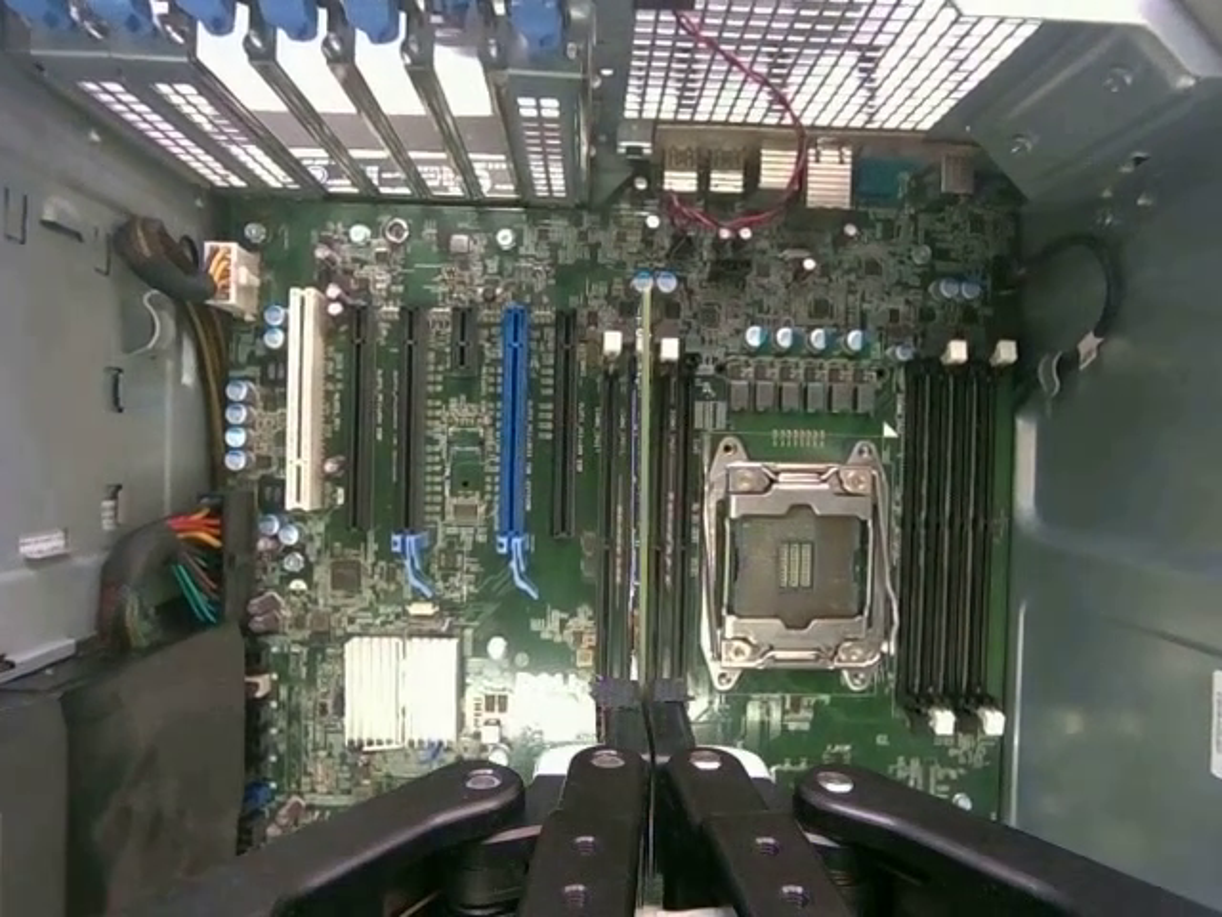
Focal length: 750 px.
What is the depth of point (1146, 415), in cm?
24.0
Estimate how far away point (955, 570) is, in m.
0.307
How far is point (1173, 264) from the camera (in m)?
0.227
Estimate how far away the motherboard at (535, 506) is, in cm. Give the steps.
True span ≈ 30.3 cm
Opposite edges: (264, 514), (1006, 493)
Span in pixels = √((1006 - 264)² + (514 - 493)²) = 742 px
Depth = focal length × true span / span in pixels = 750 × 30.3 / 742 = 30.6 cm
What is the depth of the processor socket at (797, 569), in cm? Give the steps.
True span ≈ 8.3 cm
Opposite edges: (797, 463), (797, 667)
Span in pixels = 667 - 463 = 204 px
Depth = focal length × true span / span in pixels = 750 × 8.3 / 204 = 30.5 cm
